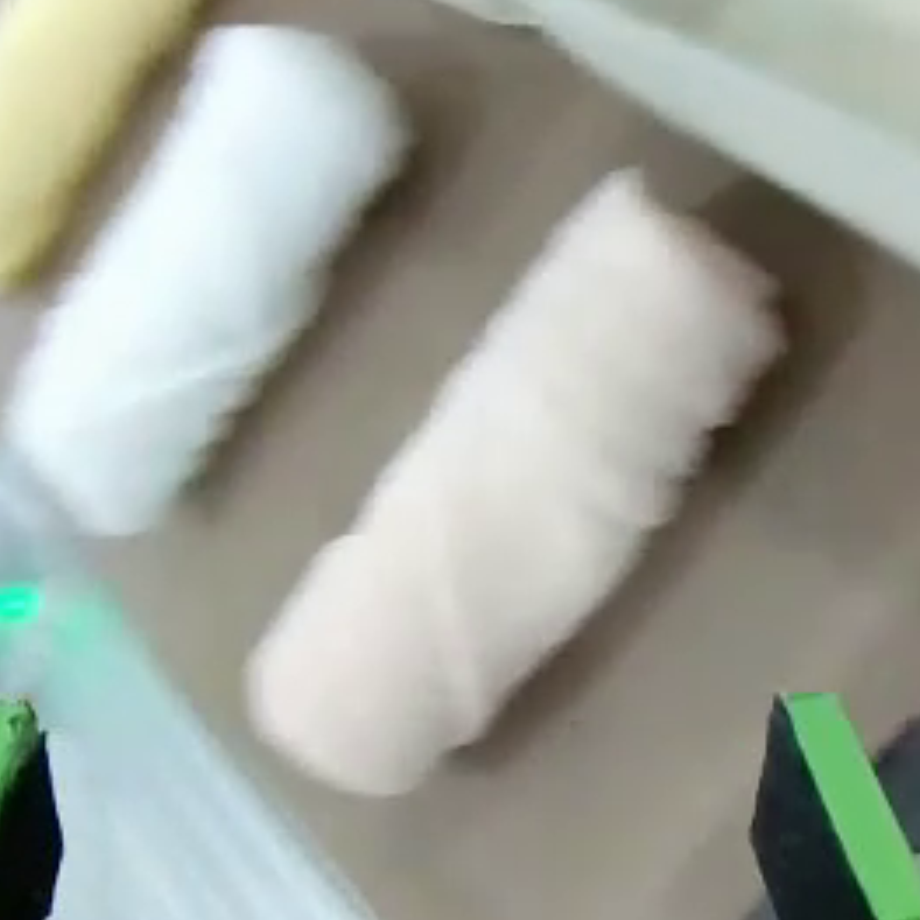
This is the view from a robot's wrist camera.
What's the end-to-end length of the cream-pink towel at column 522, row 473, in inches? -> 8.4 in.
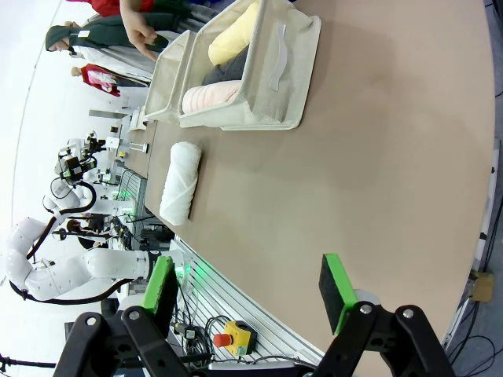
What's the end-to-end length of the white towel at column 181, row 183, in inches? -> 8.7 in.
